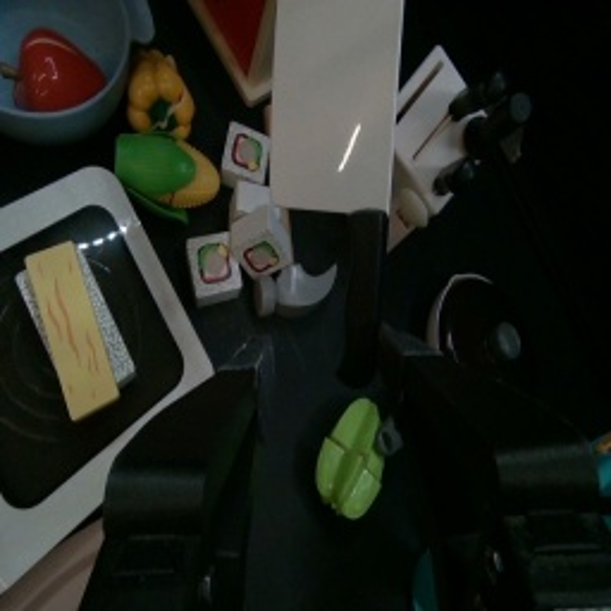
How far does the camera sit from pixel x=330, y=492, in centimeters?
31.0
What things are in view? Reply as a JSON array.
["blue bowl", "red toy fruit or vegetable", "yellow toy pepper", "toy corn", "toy sushi rolls", "toy cleaver", "white knife block", "yellow block on a tray", "dark pot", "green toy vegetable", "black gripper"]
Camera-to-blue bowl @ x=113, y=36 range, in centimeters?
33.6
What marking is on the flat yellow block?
It has wavy orange-red streaks.
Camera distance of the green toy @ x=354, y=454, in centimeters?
31.9
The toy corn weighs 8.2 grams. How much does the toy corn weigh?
The toy corn weighs 8.2 grams.
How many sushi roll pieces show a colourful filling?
Three sushi roll pieces show a colourful filling.
